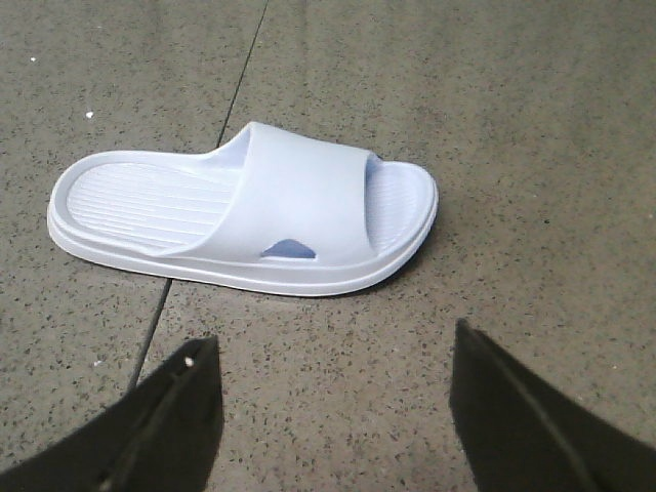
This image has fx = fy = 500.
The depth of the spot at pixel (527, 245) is 12.9 in.
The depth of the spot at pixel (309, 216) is 11.1 in.
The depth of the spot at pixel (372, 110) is 16.5 in.
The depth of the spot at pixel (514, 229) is 13.2 in.
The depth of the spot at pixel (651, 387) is 10.4 in.
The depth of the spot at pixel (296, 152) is 11.8 in.
